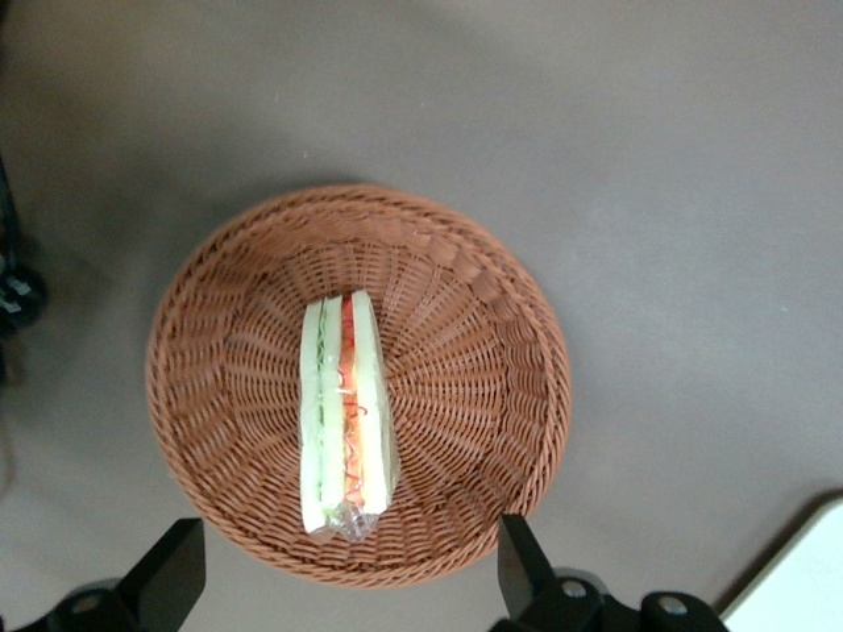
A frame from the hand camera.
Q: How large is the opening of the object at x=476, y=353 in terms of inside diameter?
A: 27.6 cm.
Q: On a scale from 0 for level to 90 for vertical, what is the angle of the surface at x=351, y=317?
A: 44°.
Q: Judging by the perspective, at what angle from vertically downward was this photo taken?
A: 12°.
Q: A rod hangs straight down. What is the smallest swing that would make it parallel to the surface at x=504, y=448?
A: 26°.
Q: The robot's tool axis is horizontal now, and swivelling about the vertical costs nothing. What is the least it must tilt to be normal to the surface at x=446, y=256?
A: 28°.
